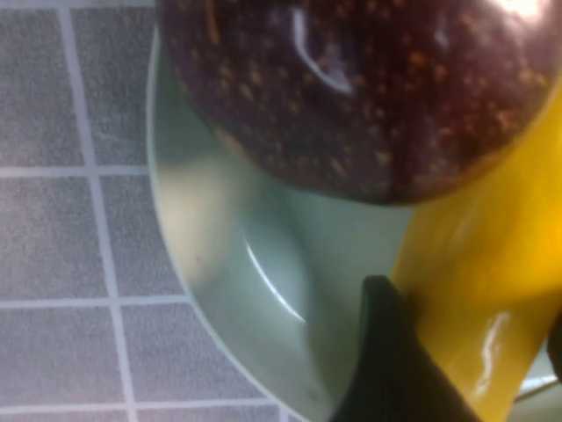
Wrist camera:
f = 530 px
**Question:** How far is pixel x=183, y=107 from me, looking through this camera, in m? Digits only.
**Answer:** 0.124

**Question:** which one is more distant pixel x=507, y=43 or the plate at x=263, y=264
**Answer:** plate at x=263, y=264

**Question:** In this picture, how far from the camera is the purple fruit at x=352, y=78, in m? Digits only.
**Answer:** 0.080

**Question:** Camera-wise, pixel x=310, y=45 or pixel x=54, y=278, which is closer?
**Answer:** pixel x=310, y=45

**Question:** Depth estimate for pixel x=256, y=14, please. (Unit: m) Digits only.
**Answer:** 0.078

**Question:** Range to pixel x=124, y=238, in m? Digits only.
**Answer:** 0.147

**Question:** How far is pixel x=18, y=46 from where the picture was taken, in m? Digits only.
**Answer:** 0.126

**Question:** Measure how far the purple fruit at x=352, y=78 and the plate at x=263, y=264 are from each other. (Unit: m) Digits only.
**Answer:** 0.075

